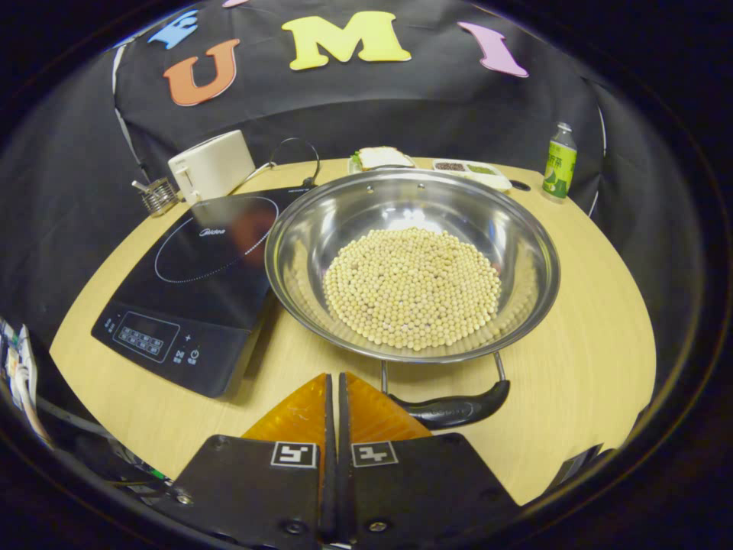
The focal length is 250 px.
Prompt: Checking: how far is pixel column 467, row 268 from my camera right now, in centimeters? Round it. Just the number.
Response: 26

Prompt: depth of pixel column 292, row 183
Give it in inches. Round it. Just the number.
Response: 20

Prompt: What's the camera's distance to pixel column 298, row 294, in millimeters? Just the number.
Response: 214

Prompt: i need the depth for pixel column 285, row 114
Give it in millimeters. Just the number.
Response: 572

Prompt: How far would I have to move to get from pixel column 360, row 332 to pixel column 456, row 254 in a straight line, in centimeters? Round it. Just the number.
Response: 15

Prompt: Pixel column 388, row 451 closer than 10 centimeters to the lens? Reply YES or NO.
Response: YES.

